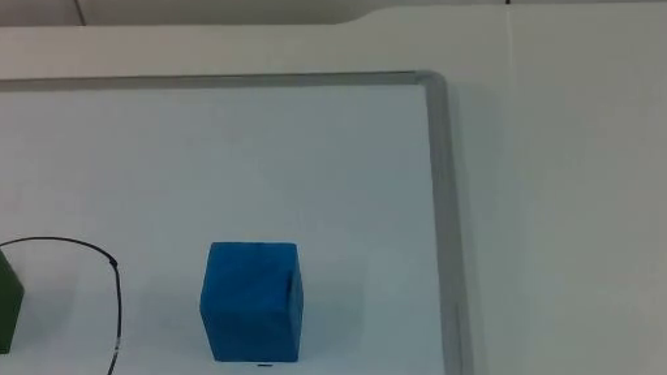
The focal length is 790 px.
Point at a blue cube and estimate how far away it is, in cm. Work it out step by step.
Location: (253, 292)
Edges: (252, 242), (252, 361)
Size in the image = 361 − 242 = 119 px
Physical size ≈ 6.6 cm
Depth = focal length × physical size / size in the image = 790 × 6.6 / 119 = 43.8 cm
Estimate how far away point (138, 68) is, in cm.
65.3
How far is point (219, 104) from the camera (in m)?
0.610
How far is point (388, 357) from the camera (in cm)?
44.9
